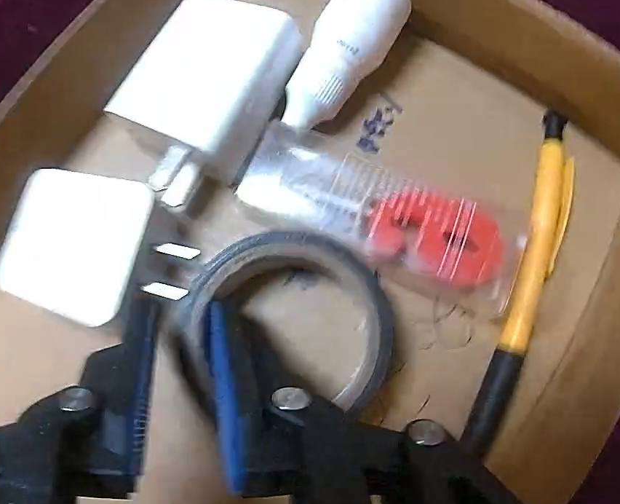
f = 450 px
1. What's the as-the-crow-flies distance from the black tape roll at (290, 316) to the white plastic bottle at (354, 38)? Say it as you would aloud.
Nine centimetres
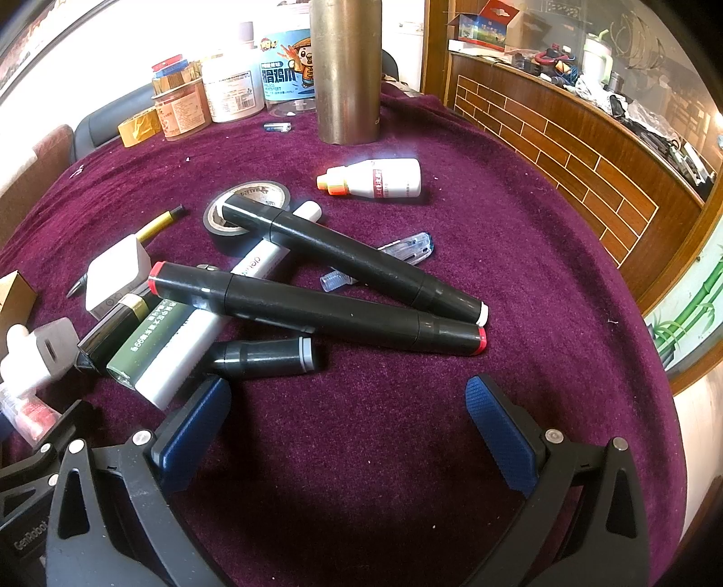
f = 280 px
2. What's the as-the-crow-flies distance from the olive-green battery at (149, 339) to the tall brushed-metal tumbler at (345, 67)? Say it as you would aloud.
Twenty-four centimetres
